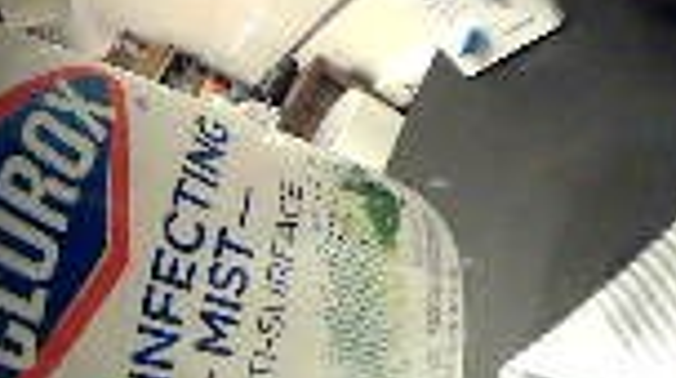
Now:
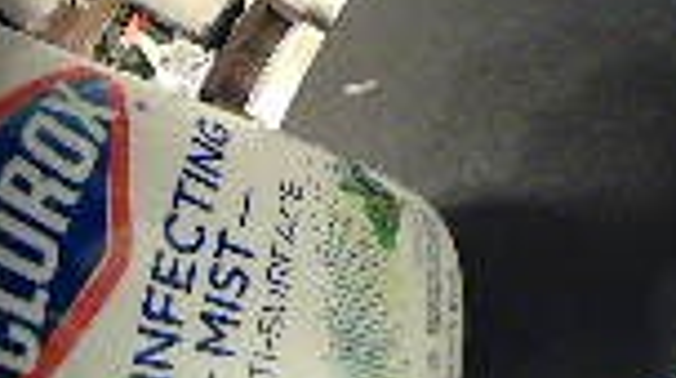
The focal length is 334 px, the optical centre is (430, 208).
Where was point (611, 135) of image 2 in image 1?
[554, 227]
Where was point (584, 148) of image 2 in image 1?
[545, 231]
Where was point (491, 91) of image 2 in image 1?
[511, 201]
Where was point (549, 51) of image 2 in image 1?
[535, 185]
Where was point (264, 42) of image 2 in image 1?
[320, 103]
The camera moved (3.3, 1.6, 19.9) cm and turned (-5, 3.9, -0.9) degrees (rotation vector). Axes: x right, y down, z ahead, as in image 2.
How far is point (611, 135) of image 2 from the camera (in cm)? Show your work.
Same point in image 1: (554, 227)
Lens distortion: too large to triangulate
Estimated depth ≈ 10.0 cm
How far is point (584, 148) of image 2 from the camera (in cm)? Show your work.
Same point in image 1: (545, 231)
Lens distortion: too large to triangulate
Estimated depth ≈ 10.5 cm
